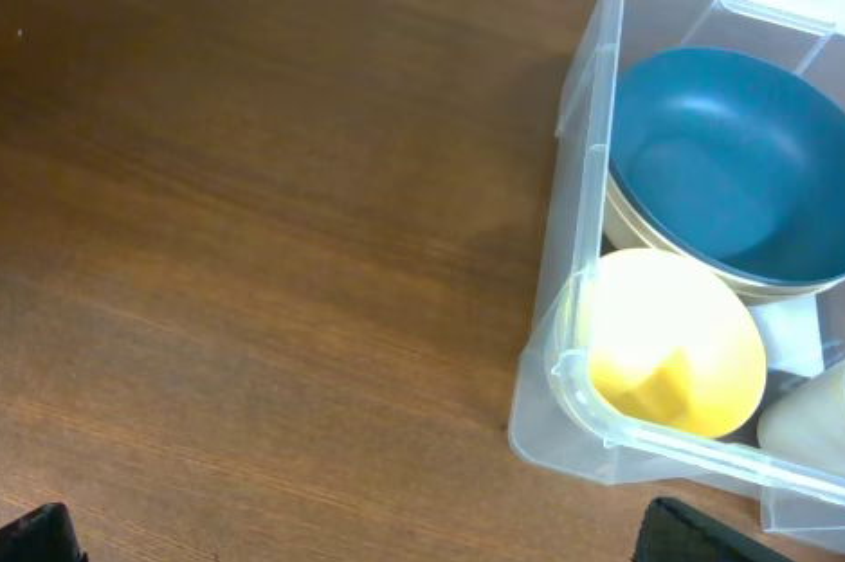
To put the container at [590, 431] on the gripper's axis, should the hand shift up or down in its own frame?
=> down
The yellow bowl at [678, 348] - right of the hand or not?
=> yes
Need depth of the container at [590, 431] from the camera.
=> 26 cm
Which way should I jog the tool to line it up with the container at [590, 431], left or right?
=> right
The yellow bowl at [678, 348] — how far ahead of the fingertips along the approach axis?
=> 27 cm
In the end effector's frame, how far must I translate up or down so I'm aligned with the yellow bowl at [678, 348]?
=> down: 11 cm
